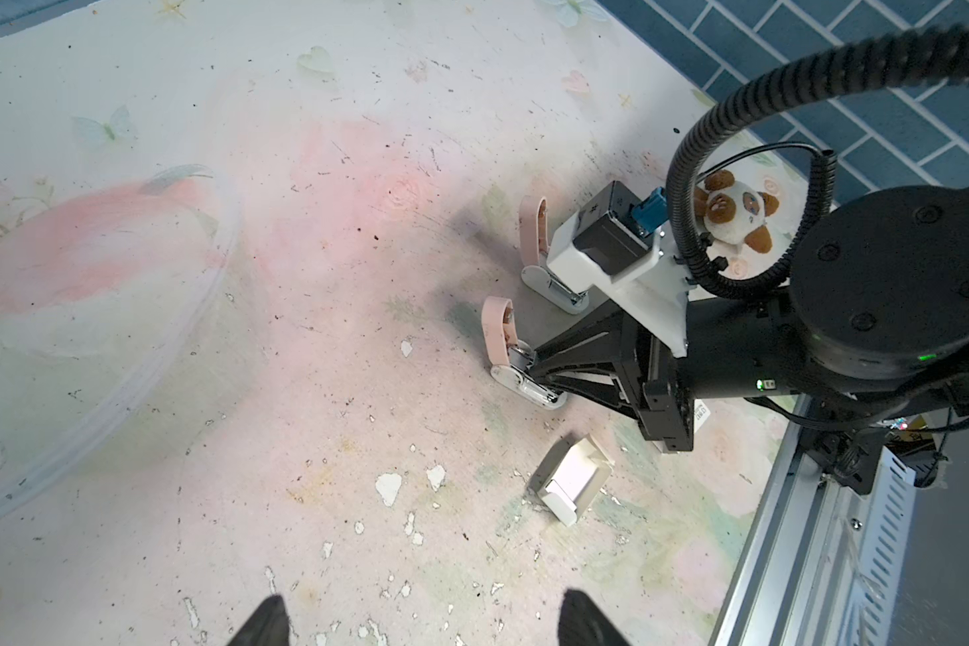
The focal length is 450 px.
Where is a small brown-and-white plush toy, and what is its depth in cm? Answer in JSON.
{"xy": [733, 208], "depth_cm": 45.4}
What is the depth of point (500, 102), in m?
0.476
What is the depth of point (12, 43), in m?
0.362
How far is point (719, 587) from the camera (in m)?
0.346
